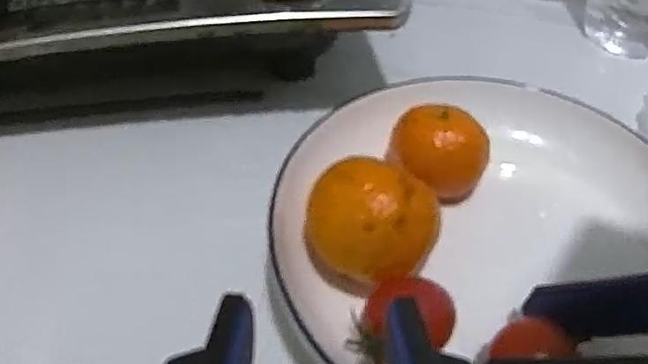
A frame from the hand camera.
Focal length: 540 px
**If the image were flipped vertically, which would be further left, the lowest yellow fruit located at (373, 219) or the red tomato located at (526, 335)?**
The lowest yellow fruit.

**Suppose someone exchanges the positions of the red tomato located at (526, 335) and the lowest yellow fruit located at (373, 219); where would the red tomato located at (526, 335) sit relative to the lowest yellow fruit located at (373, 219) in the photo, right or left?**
Left.

